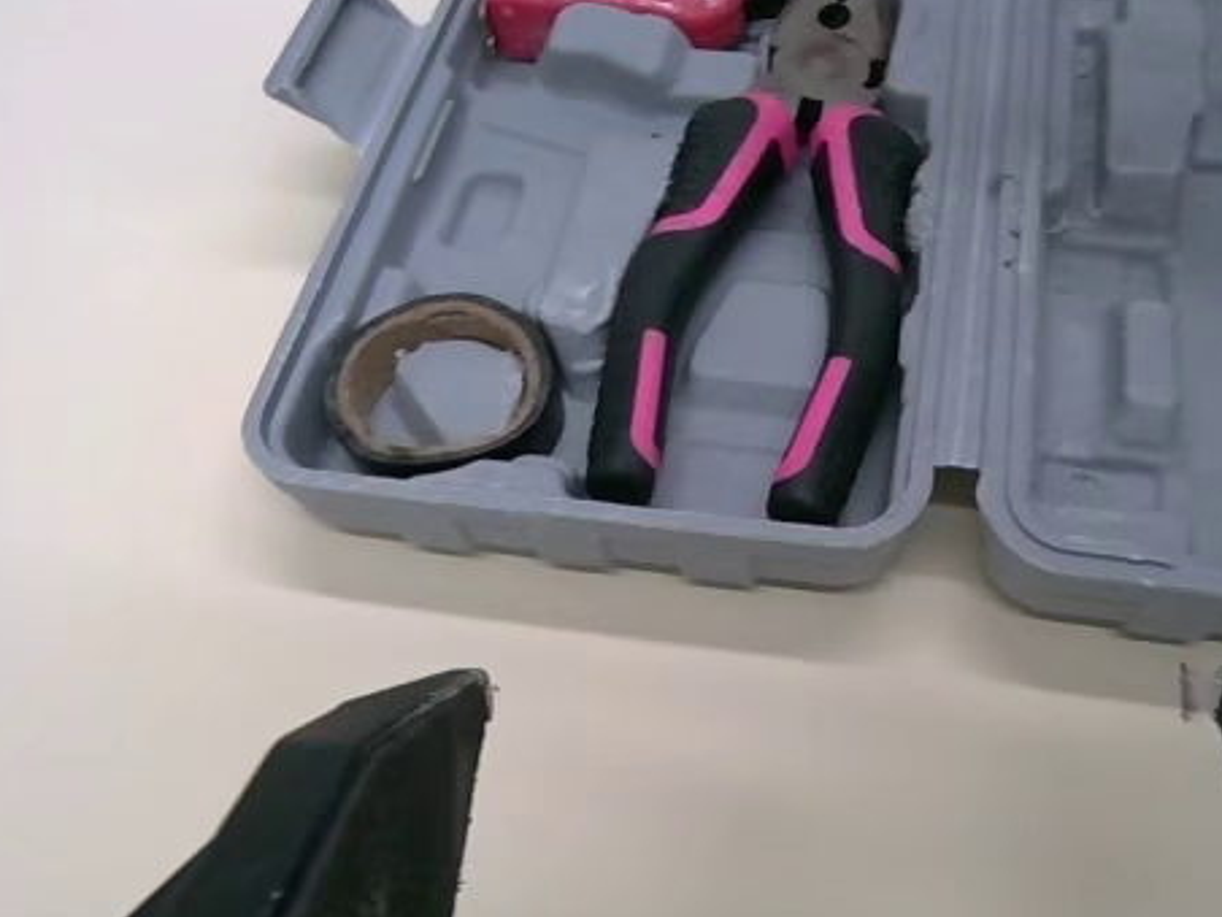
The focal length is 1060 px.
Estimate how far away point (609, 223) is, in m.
0.217
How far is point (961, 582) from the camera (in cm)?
18.7
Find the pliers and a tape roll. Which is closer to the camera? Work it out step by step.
Pliers: at (809, 98), depth ≈ 22.7 cm
Tape roll: at (431, 320), depth ≈ 20.5 cm
Depths: 20.5 < 22.7
Answer: tape roll
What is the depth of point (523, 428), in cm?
19.1
